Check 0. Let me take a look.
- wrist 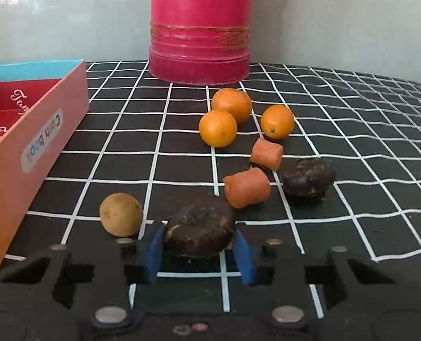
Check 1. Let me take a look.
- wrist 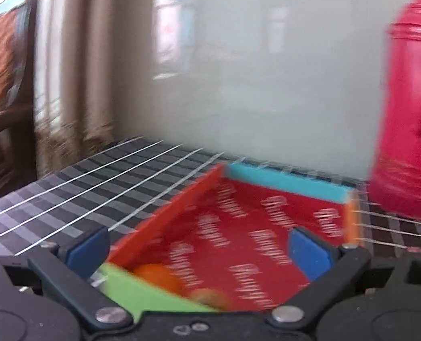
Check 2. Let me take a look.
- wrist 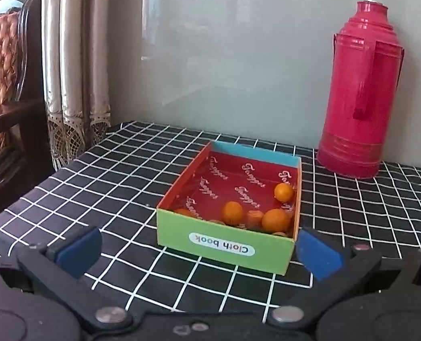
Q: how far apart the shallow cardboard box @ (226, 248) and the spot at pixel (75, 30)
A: Just about 62.2 centimeters.
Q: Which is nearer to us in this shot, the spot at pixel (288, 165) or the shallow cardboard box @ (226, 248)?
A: That's the shallow cardboard box @ (226, 248).
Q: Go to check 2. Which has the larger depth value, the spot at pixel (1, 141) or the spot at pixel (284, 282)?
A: It's the spot at pixel (1, 141).
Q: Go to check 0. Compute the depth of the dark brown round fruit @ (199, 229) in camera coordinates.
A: Close to 13.6 centimeters.
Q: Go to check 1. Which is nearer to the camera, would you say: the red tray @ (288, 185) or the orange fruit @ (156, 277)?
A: That's the orange fruit.
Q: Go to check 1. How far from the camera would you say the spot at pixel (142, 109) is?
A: 67.8 centimeters or so.
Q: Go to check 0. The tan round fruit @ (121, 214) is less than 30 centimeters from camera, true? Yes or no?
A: Yes
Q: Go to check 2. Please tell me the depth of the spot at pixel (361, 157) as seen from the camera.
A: I'd say 55.3 centimeters.
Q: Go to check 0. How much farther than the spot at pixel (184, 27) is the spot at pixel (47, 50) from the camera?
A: 12.4 centimeters farther.
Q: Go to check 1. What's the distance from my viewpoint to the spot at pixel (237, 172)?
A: It's about 37.7 centimeters away.
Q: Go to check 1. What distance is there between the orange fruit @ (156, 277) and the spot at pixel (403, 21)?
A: Straight line: 45.2 centimeters.
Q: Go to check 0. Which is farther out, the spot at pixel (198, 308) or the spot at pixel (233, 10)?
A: The spot at pixel (233, 10), I'd say.
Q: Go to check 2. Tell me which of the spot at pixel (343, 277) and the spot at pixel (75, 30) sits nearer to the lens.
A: The spot at pixel (343, 277) is nearer the lens.
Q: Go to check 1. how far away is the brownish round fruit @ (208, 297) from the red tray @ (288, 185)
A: It comes to 20.0 centimeters.
